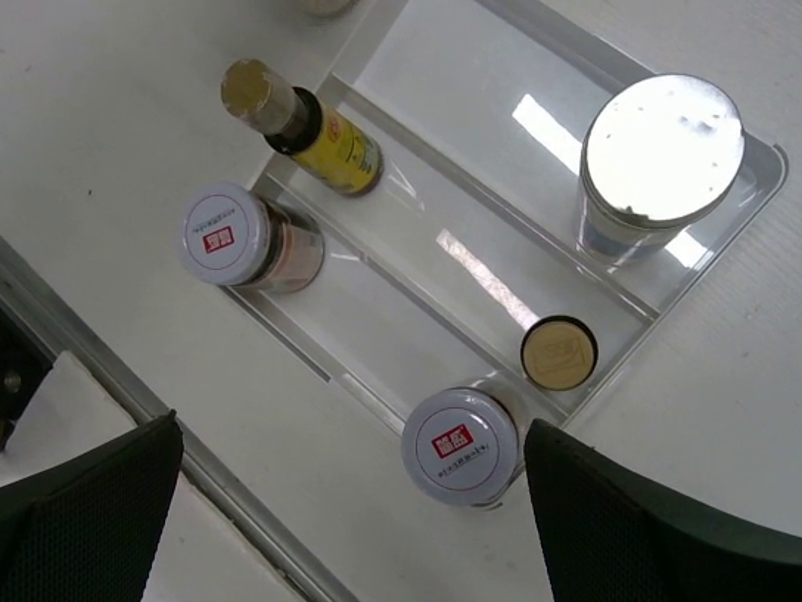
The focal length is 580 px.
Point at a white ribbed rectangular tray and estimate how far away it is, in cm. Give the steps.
Position in the image: (479, 95)
Edge pixels: (359, 401), (610, 47)
Span in pixels = √((610 - 359)² + (401 - 47)²) = 434 px
Real span ≈ 27.6 cm
Depth = focal length · real span / span in pixels = 580 · 27.6 / 434 = 36.9 cm
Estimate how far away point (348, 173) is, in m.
0.367
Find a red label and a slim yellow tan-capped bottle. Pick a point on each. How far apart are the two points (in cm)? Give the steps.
Red label: pixel (456, 438), depth ≈ 30.5 cm
Slim yellow tan-capped bottle: pixel (298, 126), depth ≈ 30.2 cm
Difference in the image plane ≈ 18.4 cm
Depth difference = 30.5 - 30.2 = 0.3 cm
Straight-line distance = √(difference in the image plane² + depth difference²) = √(18.4² + 0.3²) = 18.4 cm
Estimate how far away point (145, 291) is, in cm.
48.3
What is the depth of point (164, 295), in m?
0.478
